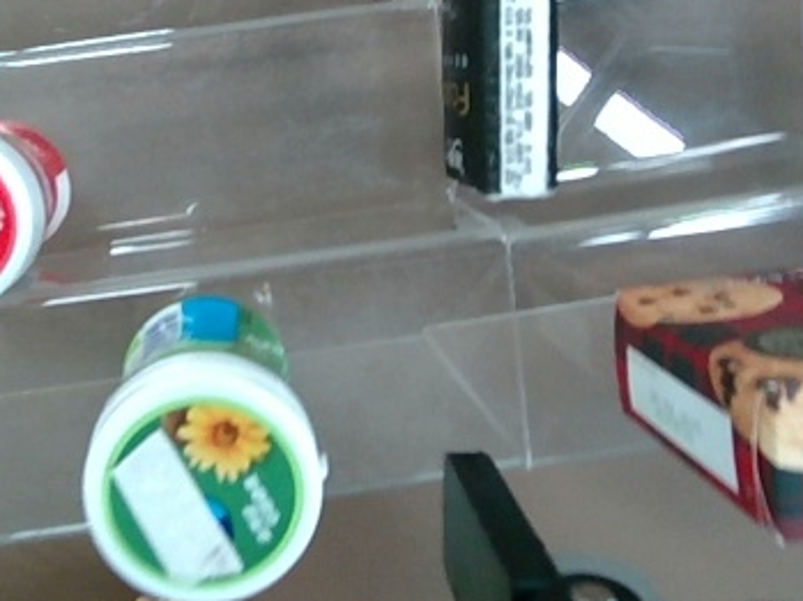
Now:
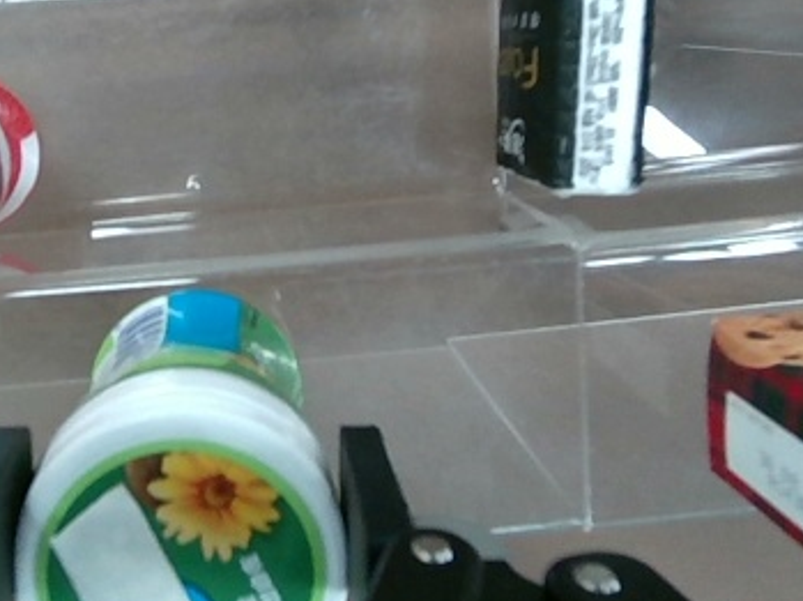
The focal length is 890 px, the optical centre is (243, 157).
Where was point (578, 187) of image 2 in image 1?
[505, 193]
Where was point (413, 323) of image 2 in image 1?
[379, 307]
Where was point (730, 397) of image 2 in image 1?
[629, 351]
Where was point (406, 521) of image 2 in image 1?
on the gripper
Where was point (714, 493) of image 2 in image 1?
[630, 432]
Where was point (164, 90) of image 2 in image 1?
[170, 129]
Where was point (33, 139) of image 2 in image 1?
[64, 175]
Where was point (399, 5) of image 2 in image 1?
[359, 50]
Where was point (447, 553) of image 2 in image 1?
on the gripper
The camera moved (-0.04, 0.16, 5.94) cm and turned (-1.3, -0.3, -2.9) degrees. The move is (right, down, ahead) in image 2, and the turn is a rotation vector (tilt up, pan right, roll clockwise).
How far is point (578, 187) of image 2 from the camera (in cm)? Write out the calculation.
Same point in image 1: (505, 193)
Lens distortion: small
Without the rotation = (505, 193) rotated by (1.3, 0.3, 2.9) degrees = (508, 186)
Disparity in x = 508 − 578 = -70 px
Pixels from centre = 508 − 243 = 265 px
Depth = (focal length × move right − pixels from centre × move ahead) ÷ disparity = (890 × (-0.04) − 265 × 5.94) ÷ (-70) = (-35.6 − 1574.1) ÷ (-70) = -1609.7 ÷ (-70) = 23.0 cm
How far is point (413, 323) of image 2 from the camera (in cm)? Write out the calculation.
Same point in image 1: (379, 307)
Lens distortion: small
Without the rotation = (379, 307) rotated by (1.3, 0.3, 2.9) degrees = (376, 293)
Disparity in x = 376 − 413 = -37 px
Pixels from centre = 376 − 243 = 133 px
Depth = (focal length × move right − pixels from centre × move ahead) ÷ disparity = (890 × (-0.04) − 133 × 5.94) ÷ (-37) = (-35.6 − 790.02) ÷ (-37) = -825.62 ÷ (-37) = 22.3 cm
